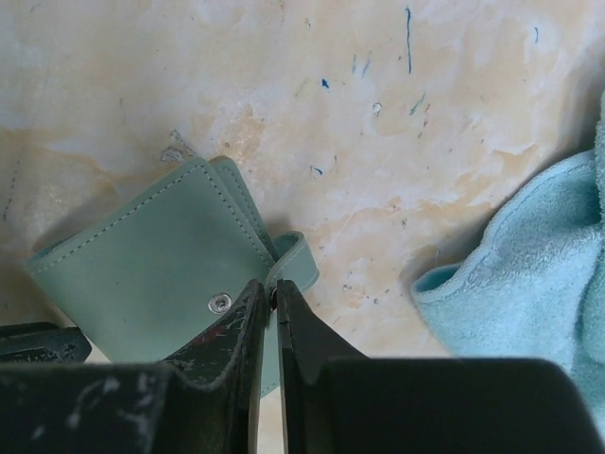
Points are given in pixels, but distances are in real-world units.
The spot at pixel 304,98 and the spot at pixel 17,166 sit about 103 millimeters from each other.
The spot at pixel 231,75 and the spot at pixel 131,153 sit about 45 millimeters from each other.
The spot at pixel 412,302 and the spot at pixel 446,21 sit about 134 millimeters from each other.
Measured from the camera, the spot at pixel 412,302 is 220 millimeters away.
